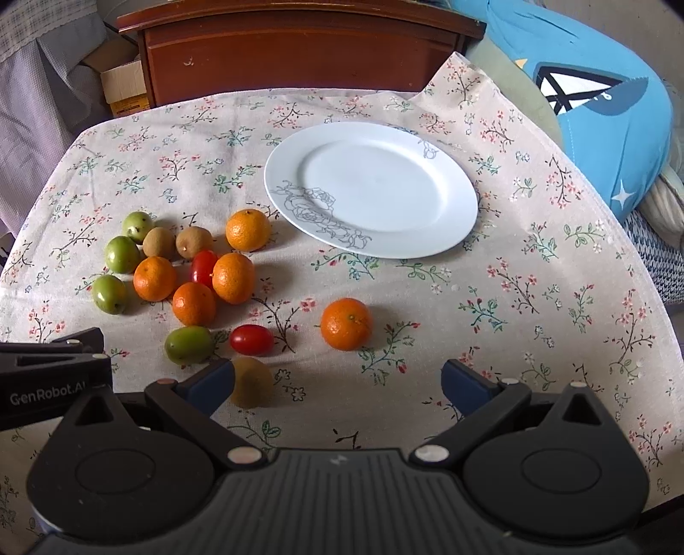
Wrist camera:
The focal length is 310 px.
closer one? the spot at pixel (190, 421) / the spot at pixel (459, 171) the spot at pixel (190, 421)
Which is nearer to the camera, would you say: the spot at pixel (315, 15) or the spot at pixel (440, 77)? the spot at pixel (315, 15)
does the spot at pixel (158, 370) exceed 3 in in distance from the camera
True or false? true
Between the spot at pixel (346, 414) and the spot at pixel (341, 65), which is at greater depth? the spot at pixel (341, 65)
